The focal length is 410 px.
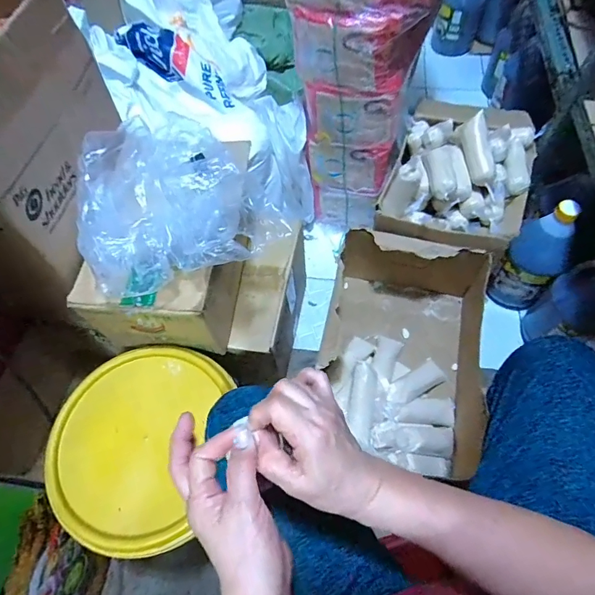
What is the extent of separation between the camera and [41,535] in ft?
1.901

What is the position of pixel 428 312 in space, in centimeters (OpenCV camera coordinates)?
(31.2, 3.6, 97.7)

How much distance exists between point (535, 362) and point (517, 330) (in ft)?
1.738

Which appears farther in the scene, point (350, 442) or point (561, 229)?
point (561, 229)

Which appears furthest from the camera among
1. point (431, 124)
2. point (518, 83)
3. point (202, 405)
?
point (518, 83)

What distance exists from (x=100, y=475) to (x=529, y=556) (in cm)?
53.7

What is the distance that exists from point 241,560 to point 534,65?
1.310 m

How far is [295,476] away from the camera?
313 mm

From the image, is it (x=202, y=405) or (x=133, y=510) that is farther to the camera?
(x=202, y=405)

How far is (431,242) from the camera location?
84.0cm

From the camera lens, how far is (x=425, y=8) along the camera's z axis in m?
0.756

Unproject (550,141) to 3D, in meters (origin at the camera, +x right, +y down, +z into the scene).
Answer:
(0.545, -0.337, 0.879)

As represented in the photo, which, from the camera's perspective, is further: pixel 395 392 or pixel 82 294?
pixel 395 392

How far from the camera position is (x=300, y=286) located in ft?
3.314

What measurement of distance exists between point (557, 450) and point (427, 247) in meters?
0.472

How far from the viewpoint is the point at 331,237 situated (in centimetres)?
109.8

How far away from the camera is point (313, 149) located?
3.119 feet

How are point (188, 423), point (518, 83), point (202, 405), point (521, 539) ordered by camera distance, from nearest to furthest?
1. point (521, 539)
2. point (188, 423)
3. point (202, 405)
4. point (518, 83)

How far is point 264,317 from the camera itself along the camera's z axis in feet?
2.413

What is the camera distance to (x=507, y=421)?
0.496 metres

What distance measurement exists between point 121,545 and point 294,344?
0.523 meters

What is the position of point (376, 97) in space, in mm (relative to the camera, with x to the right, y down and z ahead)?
(158, -398, 815)

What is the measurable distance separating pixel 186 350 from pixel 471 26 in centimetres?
152.1
